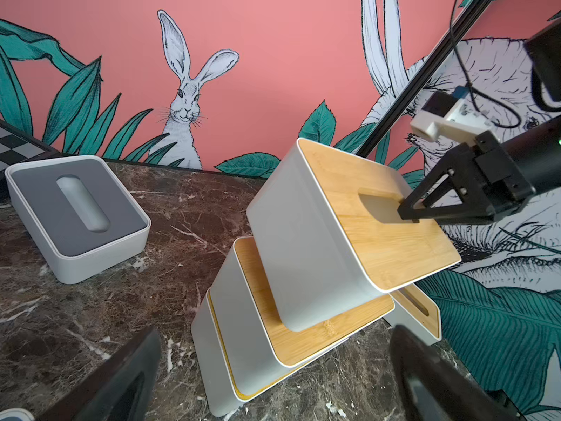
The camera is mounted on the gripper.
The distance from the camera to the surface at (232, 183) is 65.0 cm.
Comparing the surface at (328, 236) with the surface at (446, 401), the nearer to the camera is the surface at (446, 401).
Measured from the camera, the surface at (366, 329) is 53.8 cm away.
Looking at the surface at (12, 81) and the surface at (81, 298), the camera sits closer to the surface at (81, 298).
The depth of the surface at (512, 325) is 61.5 cm.
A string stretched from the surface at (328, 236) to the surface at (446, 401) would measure 10.7 cm.
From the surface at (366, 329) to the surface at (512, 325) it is 39.5 cm.
